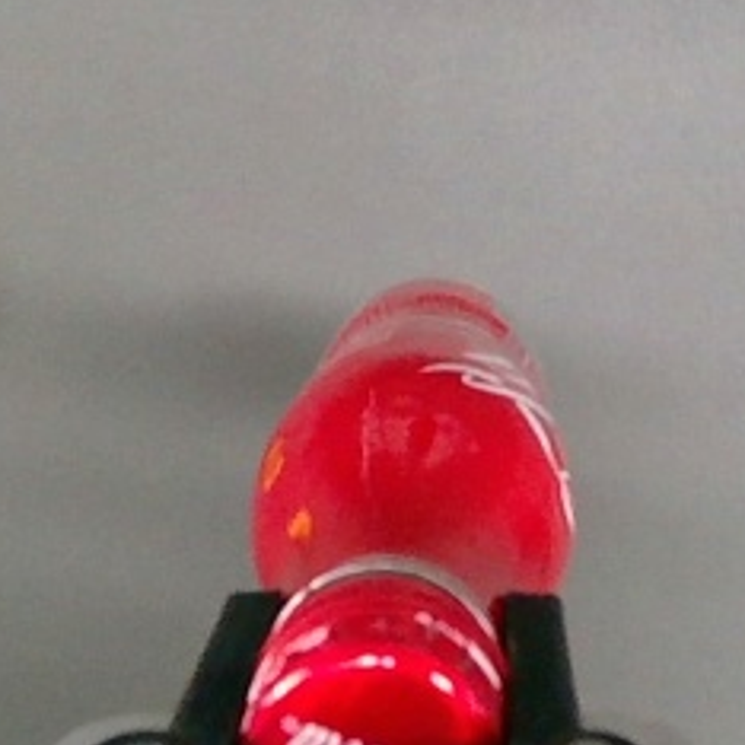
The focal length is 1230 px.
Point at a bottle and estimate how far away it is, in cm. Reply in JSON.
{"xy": [415, 504], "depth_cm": 15.8}
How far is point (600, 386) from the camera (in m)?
0.511
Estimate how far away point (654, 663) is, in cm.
52.5
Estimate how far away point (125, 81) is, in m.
0.505
